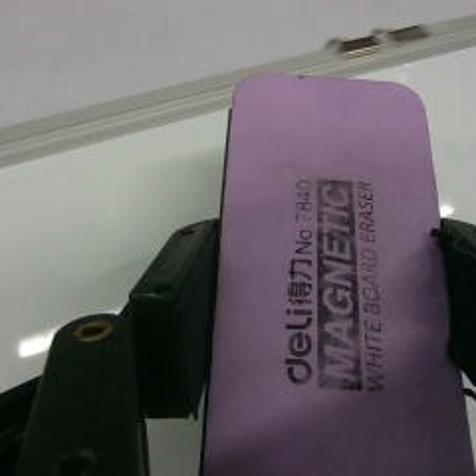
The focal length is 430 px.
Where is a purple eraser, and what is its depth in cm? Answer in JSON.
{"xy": [336, 387], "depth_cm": 7.6}
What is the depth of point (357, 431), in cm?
7.3
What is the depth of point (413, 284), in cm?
8.5
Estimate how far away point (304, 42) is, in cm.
20.6
